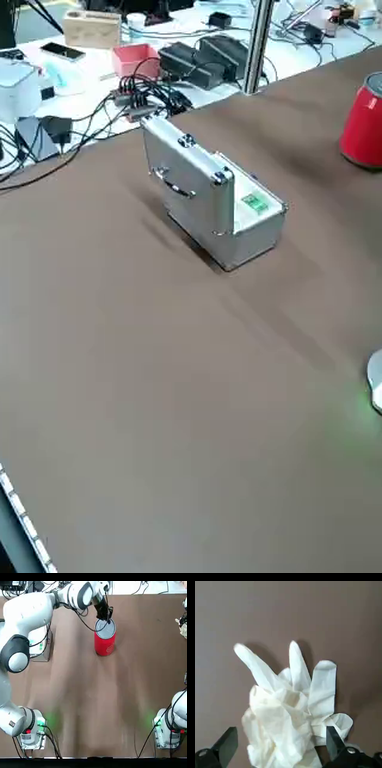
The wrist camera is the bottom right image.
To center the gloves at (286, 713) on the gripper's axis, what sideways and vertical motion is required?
Right: 0.4cm, up: 1.6cm.
